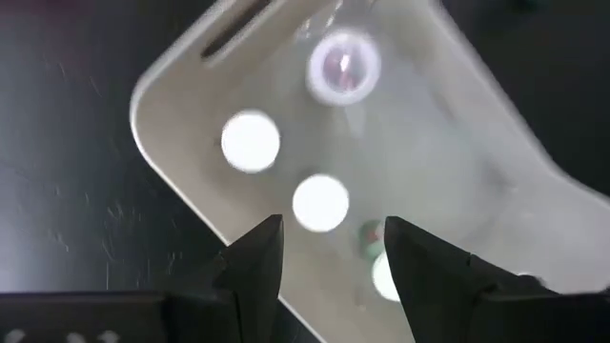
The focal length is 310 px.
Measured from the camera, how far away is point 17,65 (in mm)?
194

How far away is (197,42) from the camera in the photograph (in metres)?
0.12

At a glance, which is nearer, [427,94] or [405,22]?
[405,22]

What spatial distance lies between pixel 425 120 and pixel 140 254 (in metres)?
0.22

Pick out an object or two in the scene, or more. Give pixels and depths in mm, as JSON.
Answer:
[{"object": "bin", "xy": [448, 162], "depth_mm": 207}]

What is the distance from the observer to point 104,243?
21.7cm

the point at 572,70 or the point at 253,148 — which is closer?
the point at 253,148

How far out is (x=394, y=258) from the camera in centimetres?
9.6

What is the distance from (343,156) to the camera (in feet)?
0.67

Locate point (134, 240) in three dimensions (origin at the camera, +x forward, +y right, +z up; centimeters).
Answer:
(21.7, -12.3, -4.7)

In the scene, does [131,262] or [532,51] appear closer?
[532,51]

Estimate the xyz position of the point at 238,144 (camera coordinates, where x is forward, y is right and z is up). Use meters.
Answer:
(0.143, -0.032, 0.014)

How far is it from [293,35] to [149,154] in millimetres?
115

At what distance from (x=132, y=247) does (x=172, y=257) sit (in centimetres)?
2.9

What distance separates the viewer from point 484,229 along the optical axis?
20.4cm

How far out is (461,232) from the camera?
8.37 inches

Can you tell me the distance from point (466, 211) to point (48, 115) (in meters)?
0.29

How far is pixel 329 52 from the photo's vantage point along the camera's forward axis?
5.36 inches
